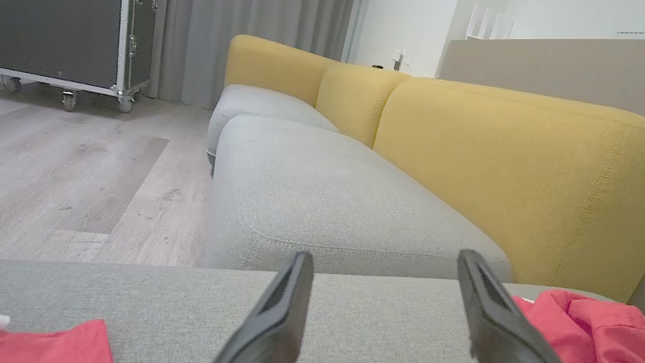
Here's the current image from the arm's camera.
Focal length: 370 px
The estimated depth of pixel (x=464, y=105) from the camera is 42.5 inches.
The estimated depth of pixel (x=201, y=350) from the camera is 9.9 inches.
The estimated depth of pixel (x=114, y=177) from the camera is 60.0 inches.
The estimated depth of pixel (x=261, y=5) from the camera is 131.1 inches.
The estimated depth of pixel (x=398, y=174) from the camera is 42.6 inches.
